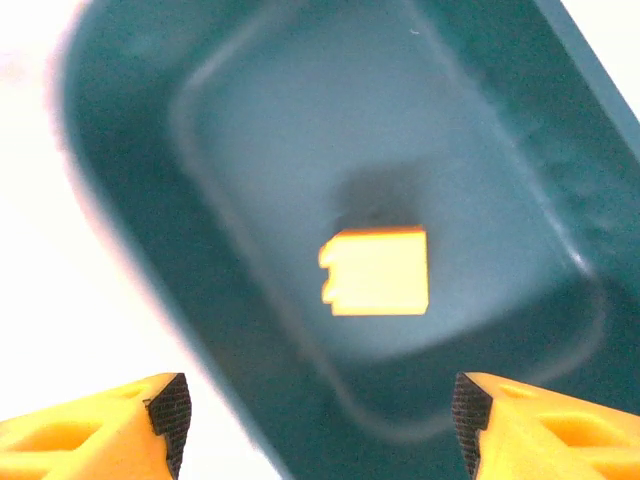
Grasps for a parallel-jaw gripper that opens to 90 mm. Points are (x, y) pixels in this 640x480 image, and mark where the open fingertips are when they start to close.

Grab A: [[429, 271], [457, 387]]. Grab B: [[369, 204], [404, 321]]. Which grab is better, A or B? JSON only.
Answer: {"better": "B", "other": "finger_hits_object"}

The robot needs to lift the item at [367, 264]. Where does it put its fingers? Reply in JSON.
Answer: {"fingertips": [[372, 205], [381, 321]]}

